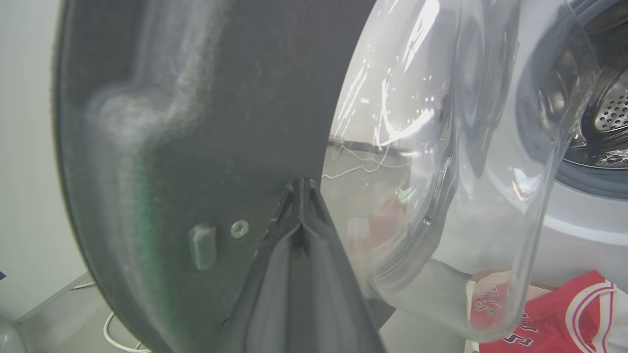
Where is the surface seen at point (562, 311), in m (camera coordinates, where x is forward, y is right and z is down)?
(0.394, 0.446, 0.253)

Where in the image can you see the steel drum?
[608,117]

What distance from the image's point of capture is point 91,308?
2.062 feet

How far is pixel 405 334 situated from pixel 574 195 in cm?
41.4

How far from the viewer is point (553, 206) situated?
416 mm

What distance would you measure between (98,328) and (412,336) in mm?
766

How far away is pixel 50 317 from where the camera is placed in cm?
60.6

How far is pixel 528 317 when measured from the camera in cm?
43.5

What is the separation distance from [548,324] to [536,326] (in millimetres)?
21

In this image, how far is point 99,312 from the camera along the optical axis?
2.036 feet

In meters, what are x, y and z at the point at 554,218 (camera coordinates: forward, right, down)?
(0.420, 0.446, 0.092)

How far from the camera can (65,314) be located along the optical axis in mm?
617

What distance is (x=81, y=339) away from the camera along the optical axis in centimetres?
55.7

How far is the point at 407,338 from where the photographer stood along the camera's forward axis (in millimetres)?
496
